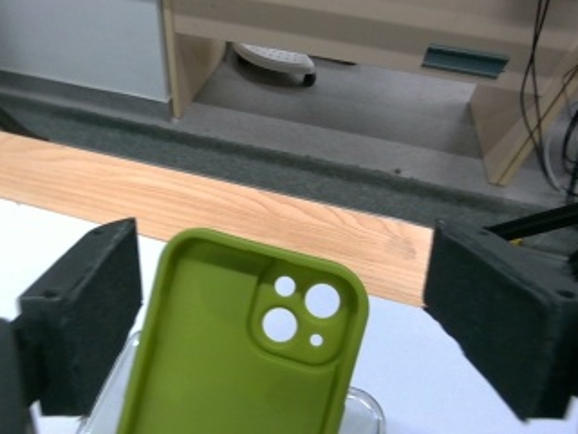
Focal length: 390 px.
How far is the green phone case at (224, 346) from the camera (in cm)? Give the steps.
Actual size ≈ 7.6 cm
Endpoints: (145, 326), (349, 379)
Size in pixels = sqrt((349 - 145)^2 + (379 - 326)^2) = 211 px
Distance = focal length * actual size / size in pixels = 390 * 7.6 / 211 = 14.0 cm
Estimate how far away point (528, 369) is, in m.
0.067
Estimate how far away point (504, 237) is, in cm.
105.8
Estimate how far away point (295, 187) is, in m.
1.313
